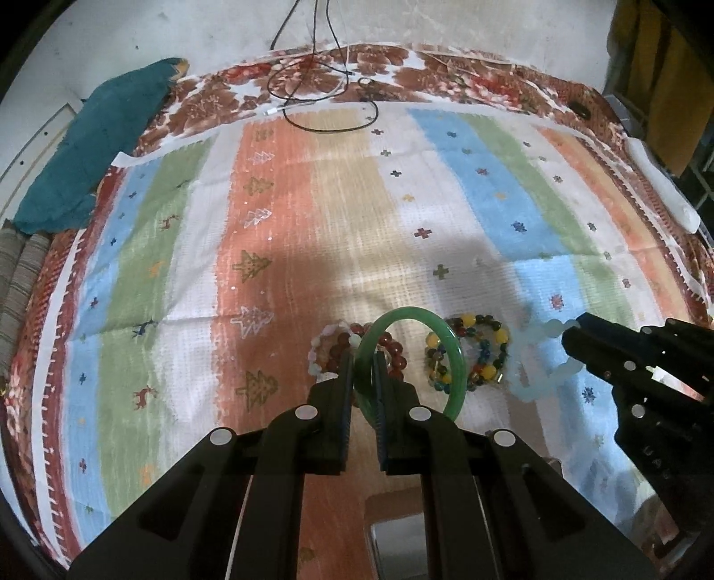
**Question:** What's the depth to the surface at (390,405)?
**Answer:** It's 8.6 cm away.

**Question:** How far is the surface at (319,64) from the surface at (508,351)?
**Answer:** The distance is about 79.7 cm.

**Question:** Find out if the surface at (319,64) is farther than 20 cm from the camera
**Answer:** Yes.

